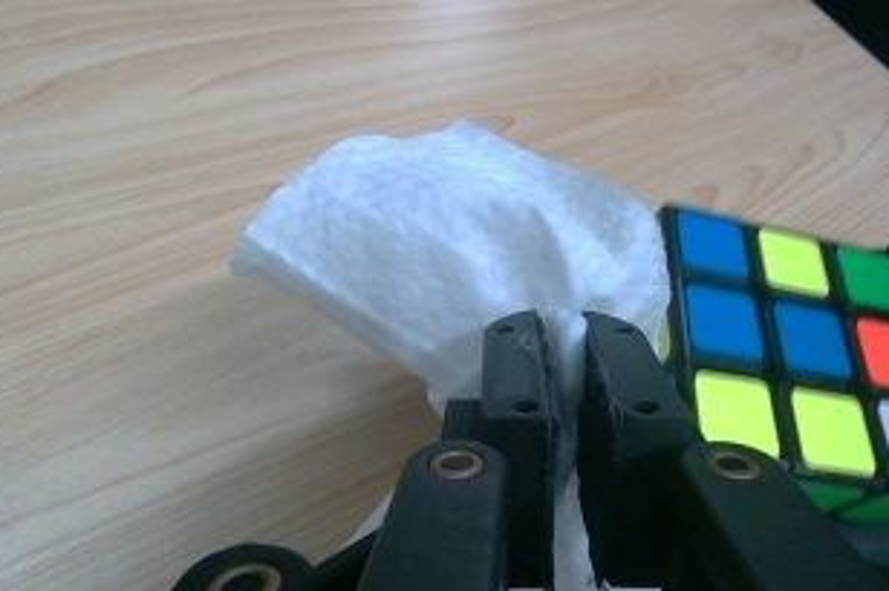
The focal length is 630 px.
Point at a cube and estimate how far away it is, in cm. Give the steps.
Position in the image: (803, 347)
Edge pixels: (752, 225), (850, 521)
Apparent span = sqrt((850 - 752)**2 + (521 - 225)**2) = 312 px
Physical span ~ 6.2 cm
Distance = focal length * physical span / apparent span = 630 * 6.2 / 312 = 12.5 cm
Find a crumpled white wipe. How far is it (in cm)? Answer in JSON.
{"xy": [451, 260], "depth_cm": 10.3}
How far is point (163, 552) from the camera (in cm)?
13.5
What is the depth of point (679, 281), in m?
0.112
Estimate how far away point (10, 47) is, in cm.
19.1
